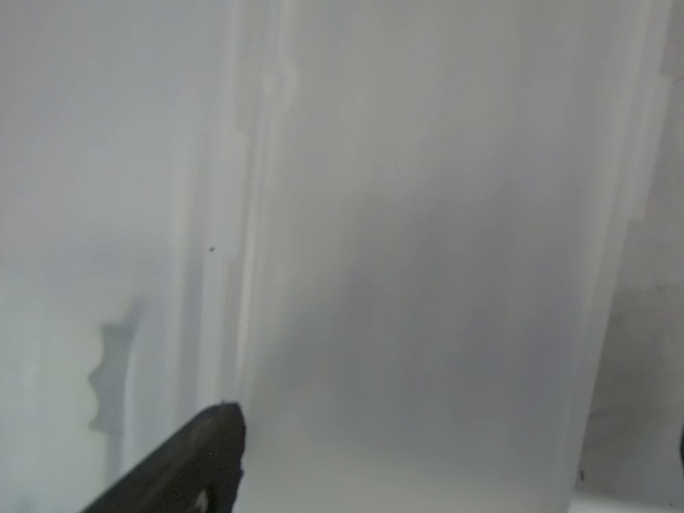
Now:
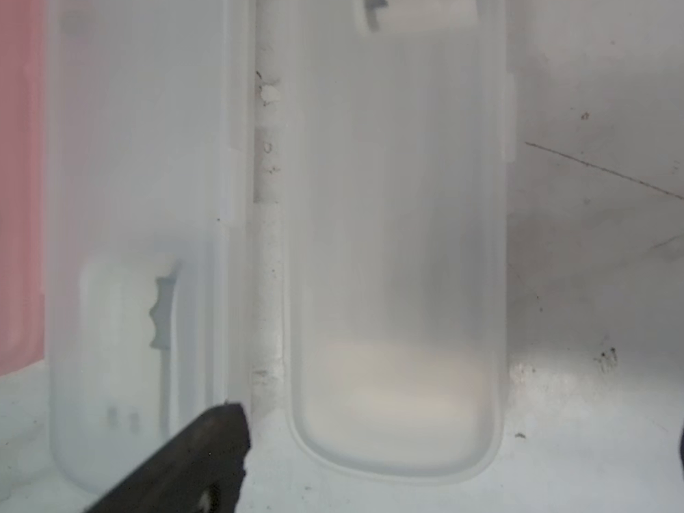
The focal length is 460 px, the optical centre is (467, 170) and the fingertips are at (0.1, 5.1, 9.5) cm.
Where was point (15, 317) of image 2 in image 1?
out of view
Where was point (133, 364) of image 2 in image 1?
[61, 448]
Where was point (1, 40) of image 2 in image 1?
out of view
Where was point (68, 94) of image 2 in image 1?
out of view
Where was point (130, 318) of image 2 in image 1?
[57, 381]
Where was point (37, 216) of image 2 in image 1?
out of view
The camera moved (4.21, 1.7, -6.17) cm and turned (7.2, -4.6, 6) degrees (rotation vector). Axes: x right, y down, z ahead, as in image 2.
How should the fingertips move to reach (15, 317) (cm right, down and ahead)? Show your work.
In image 1: out of view, so can't triangulate
Depth ≈ 17.5 cm
Right of the camera ≈ -17.2 cm
Down from the camera ≈ 5.2 cm
From the fingertips = (right, down, depth) - fingertips = (-17.2, 5.2, 17.5) - (0.1, 5.1, 9.5) = (-17.3, 0.1, 8.0) cm
Would closing now pinch that exact spot? no
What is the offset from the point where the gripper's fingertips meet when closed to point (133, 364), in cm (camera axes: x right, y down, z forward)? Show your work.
In image 1: (61, 448)
Lens distortion: small
With the camera's turn undone = (61, 448) rotated by (-7.2, 4.6, -6) degrees = (123, 554)
Disparity in y = 554 - 364 = 190 px
Pixels from centre = 554 - 170 = 384 px
Depth = (focal length · move down - pixels from centre · move ahead) / disparity = (460 · 1.7 - 384 · (-6.17)) / 190 = (782 - (-2369.28)) / 190 = 3151.28 / 190 = 16.6 cm
Right of the camera ≈ -12.0 cm
Down from the camera ≈ 6.5 cm
From the fingertips = (right, down, depth) - fingertips = (-12.0, 6.5, 16.6) - (0.1, 5.1, 9.5) = (-12.1, 1.4, 7.1) cm
Would closing now pinch that exact spot? no
